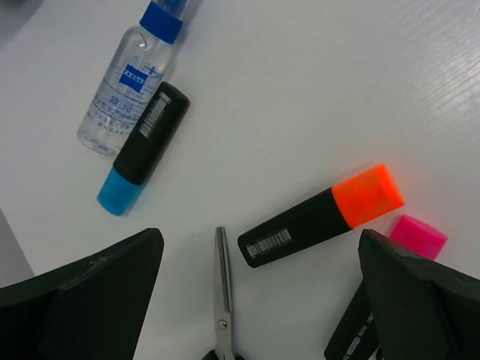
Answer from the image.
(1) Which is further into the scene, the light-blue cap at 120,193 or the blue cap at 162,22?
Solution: The light-blue cap.
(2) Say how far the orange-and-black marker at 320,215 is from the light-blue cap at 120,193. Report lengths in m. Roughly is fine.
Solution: 0.15m.
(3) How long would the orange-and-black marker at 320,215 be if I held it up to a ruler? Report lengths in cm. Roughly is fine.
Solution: 10cm.
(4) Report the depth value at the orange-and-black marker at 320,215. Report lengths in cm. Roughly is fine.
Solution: 19cm.
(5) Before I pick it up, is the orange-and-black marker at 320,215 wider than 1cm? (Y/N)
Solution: Y.
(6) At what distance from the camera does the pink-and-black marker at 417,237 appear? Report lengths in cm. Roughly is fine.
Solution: 17cm.
